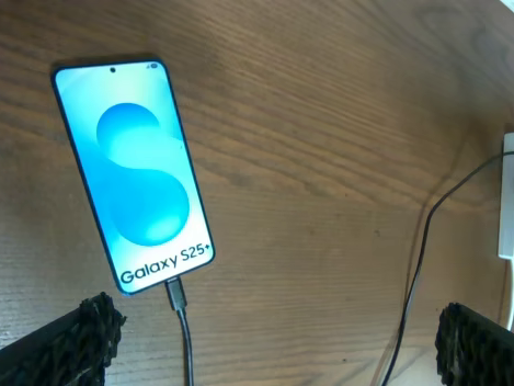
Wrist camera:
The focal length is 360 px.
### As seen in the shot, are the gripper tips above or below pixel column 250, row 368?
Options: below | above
above

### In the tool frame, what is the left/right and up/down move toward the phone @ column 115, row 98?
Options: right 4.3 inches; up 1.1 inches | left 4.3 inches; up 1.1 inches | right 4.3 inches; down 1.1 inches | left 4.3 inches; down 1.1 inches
left 4.3 inches; up 1.1 inches

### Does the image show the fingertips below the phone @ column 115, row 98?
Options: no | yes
yes

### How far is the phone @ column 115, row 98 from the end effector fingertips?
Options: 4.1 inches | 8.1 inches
8.1 inches

